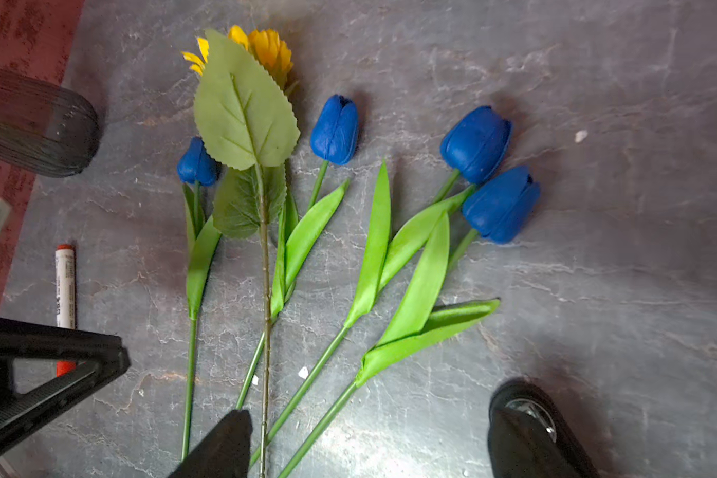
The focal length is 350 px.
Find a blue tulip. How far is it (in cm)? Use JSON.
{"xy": [496, 209], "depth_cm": 19.3}
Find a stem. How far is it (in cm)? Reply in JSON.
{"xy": [352, 387], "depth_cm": 23.8}
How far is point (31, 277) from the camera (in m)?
0.459
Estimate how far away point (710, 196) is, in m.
0.179
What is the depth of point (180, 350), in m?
0.324
